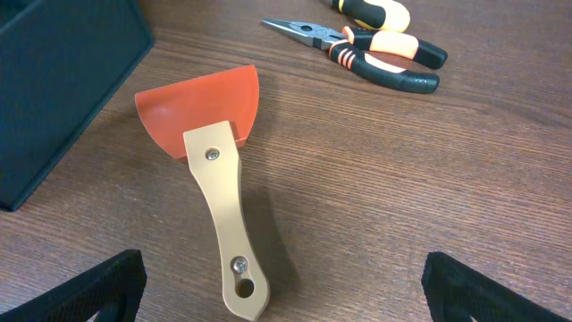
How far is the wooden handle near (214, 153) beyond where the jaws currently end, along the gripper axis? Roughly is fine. 11 cm.
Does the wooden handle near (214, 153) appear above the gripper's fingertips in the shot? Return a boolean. True.
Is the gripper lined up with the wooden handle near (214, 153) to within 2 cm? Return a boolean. False
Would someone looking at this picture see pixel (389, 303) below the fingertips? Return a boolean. True.
